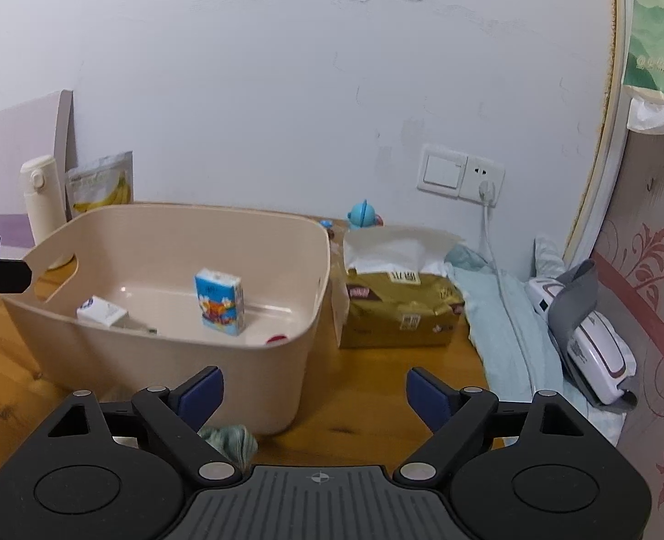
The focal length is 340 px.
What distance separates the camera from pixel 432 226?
67.9cm

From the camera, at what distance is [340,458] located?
24.8 cm

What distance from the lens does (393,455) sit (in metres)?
0.256

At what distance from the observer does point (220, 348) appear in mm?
184

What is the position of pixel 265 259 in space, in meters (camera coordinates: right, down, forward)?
(-0.075, -0.013, 0.379)

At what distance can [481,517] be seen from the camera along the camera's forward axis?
0.041 metres

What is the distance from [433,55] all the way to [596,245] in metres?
0.520

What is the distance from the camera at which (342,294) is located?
362 mm

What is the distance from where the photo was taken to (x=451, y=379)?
0.340 m

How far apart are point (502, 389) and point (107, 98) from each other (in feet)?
2.919

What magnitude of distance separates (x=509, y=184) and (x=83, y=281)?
746mm

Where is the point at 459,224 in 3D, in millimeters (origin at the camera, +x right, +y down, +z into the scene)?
(265, -96, 673)

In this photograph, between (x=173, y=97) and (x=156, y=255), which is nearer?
(x=156, y=255)

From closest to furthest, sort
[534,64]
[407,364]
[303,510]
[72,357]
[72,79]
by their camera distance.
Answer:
[303,510]
[72,357]
[407,364]
[534,64]
[72,79]

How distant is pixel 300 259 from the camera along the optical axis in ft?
1.211

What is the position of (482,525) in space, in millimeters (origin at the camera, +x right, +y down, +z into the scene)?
(25, 40, 39)

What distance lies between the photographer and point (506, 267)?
28.04 inches

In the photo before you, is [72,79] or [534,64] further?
[72,79]

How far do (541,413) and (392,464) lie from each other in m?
0.214

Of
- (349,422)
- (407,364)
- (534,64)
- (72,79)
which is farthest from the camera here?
(72,79)

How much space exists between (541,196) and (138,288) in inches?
29.94

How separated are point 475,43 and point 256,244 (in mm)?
539

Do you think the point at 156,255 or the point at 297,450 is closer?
the point at 297,450
